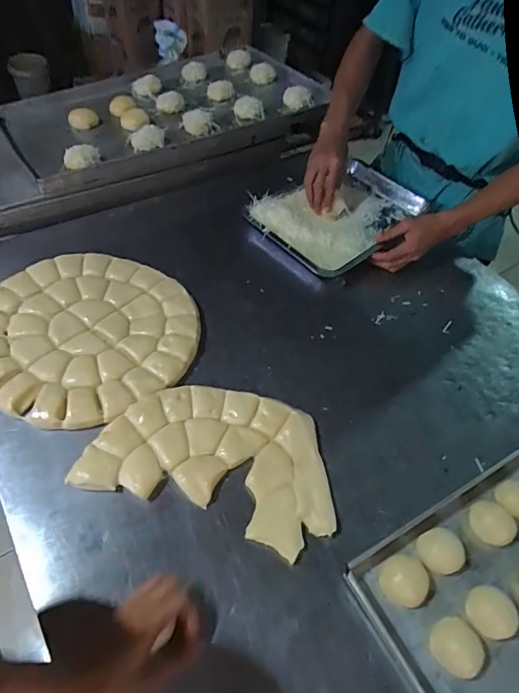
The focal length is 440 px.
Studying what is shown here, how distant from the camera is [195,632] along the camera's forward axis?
45.8 centimetres

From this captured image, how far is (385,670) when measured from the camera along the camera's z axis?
45.3cm

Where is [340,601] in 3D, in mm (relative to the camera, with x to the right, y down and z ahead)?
(89, 281, 491)

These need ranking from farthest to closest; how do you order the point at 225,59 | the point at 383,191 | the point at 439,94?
the point at 225,59, the point at 383,191, the point at 439,94

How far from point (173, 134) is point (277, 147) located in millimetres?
234

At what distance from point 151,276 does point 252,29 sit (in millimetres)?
1851

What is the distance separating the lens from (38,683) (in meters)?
0.368

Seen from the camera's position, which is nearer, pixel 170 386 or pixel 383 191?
pixel 170 386

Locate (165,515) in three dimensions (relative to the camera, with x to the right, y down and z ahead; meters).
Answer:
(-0.113, 0.204, 0.535)

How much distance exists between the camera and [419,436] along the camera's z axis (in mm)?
625

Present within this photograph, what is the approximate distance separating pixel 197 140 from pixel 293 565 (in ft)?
2.589

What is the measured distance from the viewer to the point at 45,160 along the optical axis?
1.011 meters

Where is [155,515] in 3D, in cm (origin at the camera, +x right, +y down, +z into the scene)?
(-12.4, 20.3, 53.4)

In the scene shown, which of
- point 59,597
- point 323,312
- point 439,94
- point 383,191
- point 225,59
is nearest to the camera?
point 59,597

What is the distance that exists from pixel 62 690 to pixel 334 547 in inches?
11.86

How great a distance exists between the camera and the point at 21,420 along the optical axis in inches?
23.16

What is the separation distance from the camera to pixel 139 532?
0.522m

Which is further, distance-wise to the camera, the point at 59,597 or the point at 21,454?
the point at 21,454

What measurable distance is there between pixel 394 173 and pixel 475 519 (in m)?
0.758

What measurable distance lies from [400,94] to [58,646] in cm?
106.7

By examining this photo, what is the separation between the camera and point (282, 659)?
46.1 centimetres

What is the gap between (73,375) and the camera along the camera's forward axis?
24.52 inches
